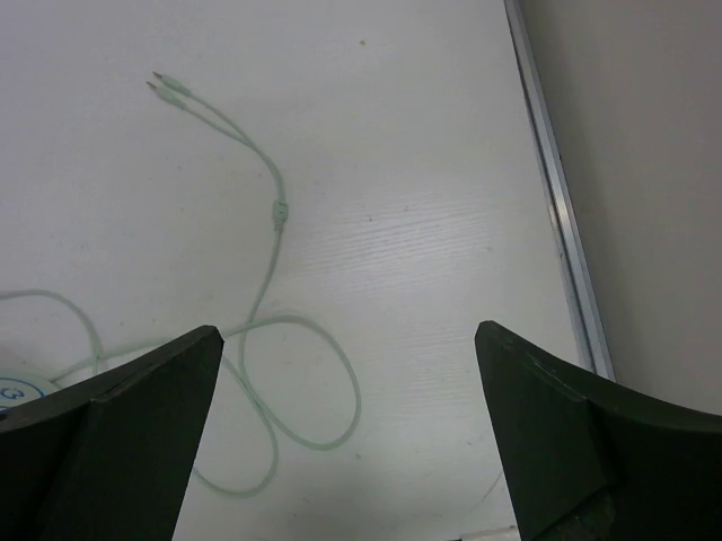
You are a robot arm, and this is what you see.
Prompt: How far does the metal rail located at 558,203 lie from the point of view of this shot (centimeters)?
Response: 45.6

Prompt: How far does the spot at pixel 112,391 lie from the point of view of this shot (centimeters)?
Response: 8.9

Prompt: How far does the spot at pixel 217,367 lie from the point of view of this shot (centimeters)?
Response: 14.7

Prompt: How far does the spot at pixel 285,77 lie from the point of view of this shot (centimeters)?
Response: 47.2

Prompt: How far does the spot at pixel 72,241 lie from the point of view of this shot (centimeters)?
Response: 45.4

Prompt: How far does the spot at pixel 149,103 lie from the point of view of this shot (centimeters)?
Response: 47.3

